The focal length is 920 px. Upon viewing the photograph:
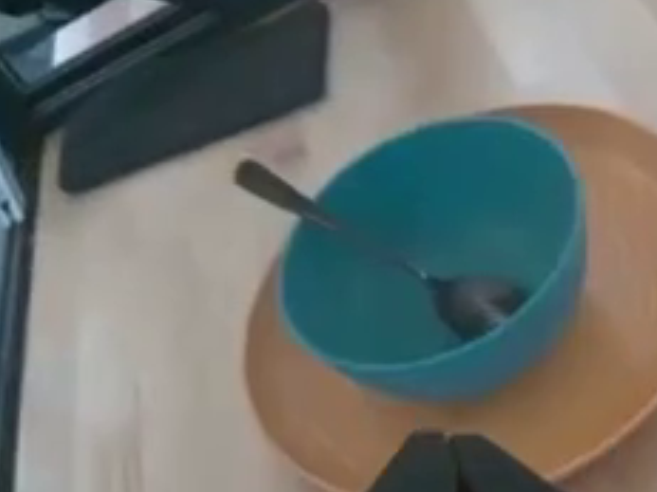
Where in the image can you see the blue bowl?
(351,342)

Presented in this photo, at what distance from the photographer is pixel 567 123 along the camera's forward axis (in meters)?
0.522

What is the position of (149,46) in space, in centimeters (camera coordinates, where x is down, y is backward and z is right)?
(-17.7, -85.7, -15.9)

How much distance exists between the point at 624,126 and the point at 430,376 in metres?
0.193

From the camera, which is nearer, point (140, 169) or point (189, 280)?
point (189, 280)

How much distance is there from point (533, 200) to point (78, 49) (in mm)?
602

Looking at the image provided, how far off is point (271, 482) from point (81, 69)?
1.771ft

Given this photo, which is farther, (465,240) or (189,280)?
(189,280)

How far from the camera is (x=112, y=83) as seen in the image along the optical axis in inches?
33.89

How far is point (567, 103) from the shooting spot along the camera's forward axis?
57.1cm

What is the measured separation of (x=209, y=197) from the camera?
69.0cm

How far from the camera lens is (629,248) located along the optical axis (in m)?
0.461

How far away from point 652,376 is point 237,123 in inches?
16.41

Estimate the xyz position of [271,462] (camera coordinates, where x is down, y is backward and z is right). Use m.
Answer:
(0.117, -0.492, -0.030)

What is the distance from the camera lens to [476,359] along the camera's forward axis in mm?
390

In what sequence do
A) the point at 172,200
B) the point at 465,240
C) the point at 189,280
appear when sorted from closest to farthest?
the point at 465,240, the point at 189,280, the point at 172,200

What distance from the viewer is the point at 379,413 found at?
0.466m

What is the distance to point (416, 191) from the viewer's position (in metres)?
0.503
